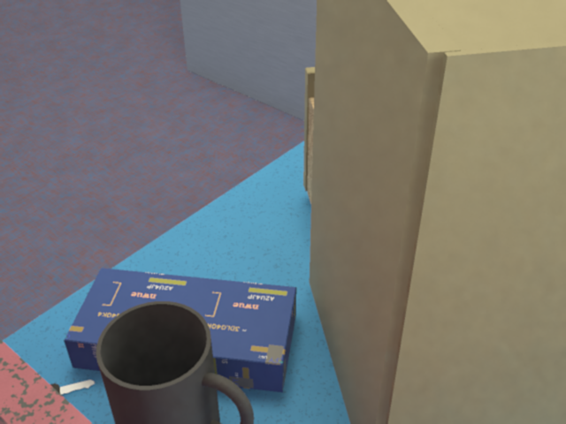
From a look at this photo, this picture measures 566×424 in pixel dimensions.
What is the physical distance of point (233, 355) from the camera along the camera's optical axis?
21.32 inches

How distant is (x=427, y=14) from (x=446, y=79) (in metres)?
0.04

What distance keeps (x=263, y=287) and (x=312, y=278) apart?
0.06 meters

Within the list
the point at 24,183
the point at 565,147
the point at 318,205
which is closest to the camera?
the point at 565,147

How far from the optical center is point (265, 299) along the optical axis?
590 millimetres

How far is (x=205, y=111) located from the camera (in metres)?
2.13

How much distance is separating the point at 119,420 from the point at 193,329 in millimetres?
83

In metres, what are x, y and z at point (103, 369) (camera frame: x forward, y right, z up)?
(0.453, -0.122, -0.107)

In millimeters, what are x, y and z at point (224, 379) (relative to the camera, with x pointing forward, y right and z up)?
(462, -41, -116)

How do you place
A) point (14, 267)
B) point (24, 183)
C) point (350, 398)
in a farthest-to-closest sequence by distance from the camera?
point (24, 183) → point (14, 267) → point (350, 398)

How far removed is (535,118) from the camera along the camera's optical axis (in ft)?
1.01

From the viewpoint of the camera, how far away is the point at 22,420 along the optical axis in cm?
24.5

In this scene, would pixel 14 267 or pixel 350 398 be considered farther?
pixel 14 267

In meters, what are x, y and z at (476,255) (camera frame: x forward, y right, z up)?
(0.358, 0.104, -0.023)

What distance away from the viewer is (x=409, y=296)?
0.37 m

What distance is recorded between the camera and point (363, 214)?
41.8 cm

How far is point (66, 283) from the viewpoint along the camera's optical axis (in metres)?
1.53

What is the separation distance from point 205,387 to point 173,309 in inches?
2.53

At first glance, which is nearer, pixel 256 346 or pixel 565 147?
pixel 565 147

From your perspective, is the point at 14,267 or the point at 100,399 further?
the point at 14,267

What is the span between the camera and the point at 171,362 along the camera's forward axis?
543mm

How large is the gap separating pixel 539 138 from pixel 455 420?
229 mm

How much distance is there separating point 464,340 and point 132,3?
2.71m
